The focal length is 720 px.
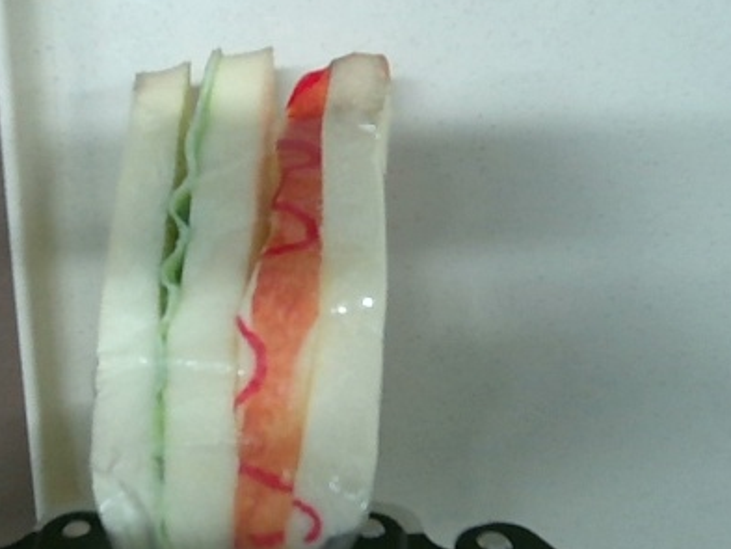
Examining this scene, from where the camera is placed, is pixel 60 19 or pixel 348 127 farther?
pixel 60 19

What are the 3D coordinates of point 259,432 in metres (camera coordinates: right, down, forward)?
(-0.016, 0.024, 0.108)

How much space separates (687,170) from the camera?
18.2 centimetres

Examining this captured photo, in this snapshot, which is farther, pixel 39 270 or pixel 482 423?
pixel 482 423

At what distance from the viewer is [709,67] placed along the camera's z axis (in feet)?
0.576

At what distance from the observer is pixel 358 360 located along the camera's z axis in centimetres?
11.3

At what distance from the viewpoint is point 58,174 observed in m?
0.164

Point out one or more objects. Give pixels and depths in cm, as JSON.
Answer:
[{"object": "sandwich", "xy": [246, 380], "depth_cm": 11.0}]

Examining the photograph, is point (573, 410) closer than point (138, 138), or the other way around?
point (138, 138)

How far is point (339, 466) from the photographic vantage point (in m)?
0.109

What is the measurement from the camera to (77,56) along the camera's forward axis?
0.157 m

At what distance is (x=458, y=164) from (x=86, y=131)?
3.49 inches

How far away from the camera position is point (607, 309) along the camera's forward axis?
0.622 feet

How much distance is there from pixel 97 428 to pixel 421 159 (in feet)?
0.319

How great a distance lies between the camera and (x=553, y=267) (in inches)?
7.28

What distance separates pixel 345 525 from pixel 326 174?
0.056 meters

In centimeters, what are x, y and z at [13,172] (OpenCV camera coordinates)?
(-8.1, -2.3, 15.7)
